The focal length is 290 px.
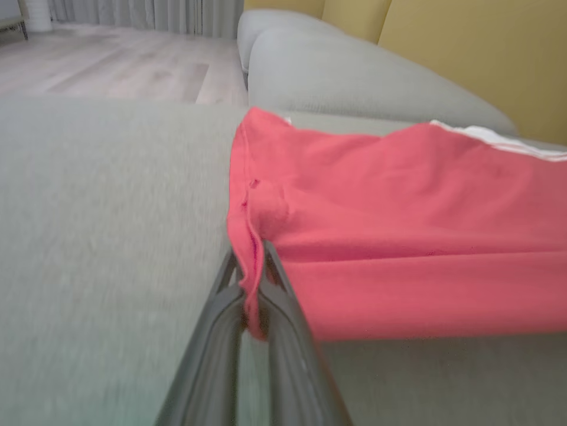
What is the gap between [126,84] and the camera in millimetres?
1491

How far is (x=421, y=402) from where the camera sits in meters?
0.124

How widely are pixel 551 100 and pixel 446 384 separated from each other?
81.7 cm

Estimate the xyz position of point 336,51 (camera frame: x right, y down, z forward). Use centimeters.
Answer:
(15.3, -46.9, 87.5)

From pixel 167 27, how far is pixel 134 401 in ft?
12.284

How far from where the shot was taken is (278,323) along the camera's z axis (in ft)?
0.239

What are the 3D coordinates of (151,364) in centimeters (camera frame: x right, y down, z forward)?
(-5.4, 6.3, 11.1)

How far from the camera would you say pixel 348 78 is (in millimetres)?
654

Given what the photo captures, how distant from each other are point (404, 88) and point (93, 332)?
0.724m

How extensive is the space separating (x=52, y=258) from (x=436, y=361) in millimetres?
198

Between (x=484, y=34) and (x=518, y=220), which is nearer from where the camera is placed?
(x=518, y=220)

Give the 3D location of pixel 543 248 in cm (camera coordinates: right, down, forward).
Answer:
(15.6, 2.1, 18.5)

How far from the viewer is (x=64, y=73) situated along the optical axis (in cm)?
151.8

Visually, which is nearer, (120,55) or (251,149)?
(251,149)

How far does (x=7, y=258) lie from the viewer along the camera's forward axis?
13.2 centimetres

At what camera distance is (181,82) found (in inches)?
65.63

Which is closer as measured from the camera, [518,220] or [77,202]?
[77,202]

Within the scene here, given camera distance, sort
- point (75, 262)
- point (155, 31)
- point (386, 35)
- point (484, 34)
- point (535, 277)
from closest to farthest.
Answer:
1. point (75, 262)
2. point (535, 277)
3. point (484, 34)
4. point (386, 35)
5. point (155, 31)

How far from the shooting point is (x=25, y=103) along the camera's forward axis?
0.297 meters

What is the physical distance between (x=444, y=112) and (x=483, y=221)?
0.503 m

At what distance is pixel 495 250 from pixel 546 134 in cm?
71.4

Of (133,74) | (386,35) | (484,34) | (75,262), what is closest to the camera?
(75,262)

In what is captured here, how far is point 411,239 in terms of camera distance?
0.168 metres
